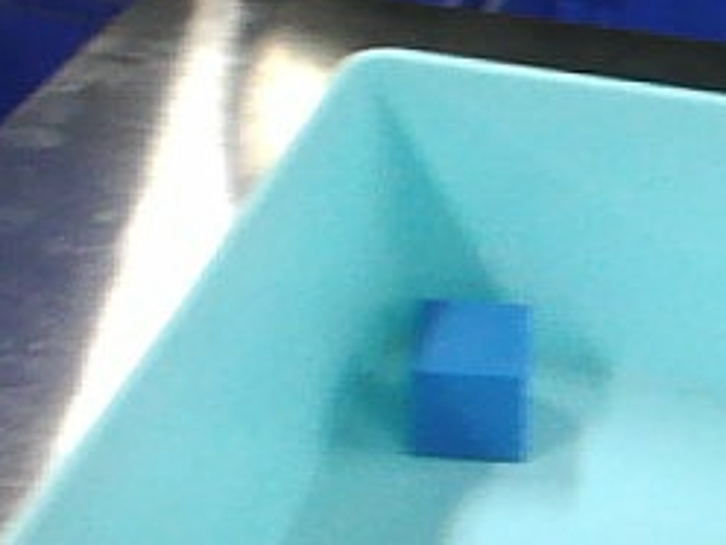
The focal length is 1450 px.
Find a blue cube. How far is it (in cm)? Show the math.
Position in the image: (469, 376)
Edge pixels: (471, 303), (471, 458)
Span in pixels = 458 - 303 = 155 px
Real span ≈ 4.6 cm
Depth = focal length · real span / span in pixels = 1450 · 4.6 / 155 = 43.0 cm
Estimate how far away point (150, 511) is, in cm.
32.3
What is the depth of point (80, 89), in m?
0.625
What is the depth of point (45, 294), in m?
0.509
